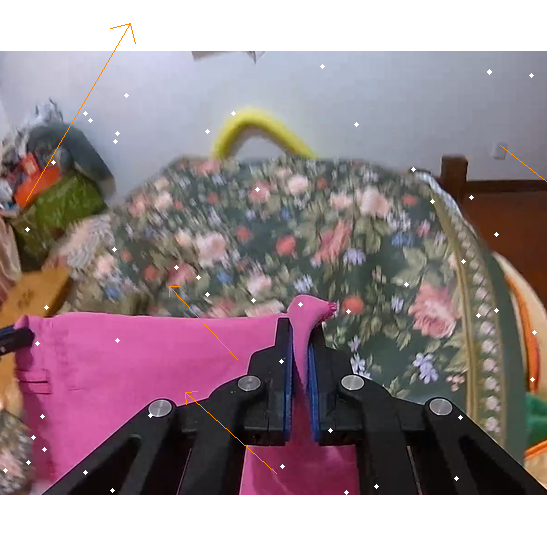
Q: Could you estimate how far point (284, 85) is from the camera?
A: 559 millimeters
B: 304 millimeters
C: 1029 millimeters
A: C
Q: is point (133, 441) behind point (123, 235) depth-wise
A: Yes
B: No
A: B
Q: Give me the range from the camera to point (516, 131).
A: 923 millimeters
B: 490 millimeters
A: A
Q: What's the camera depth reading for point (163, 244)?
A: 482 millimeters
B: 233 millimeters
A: A
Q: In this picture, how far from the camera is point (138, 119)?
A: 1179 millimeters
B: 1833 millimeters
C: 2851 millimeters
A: A
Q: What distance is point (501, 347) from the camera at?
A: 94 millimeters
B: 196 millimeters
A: B
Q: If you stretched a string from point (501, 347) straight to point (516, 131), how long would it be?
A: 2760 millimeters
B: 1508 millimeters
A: B
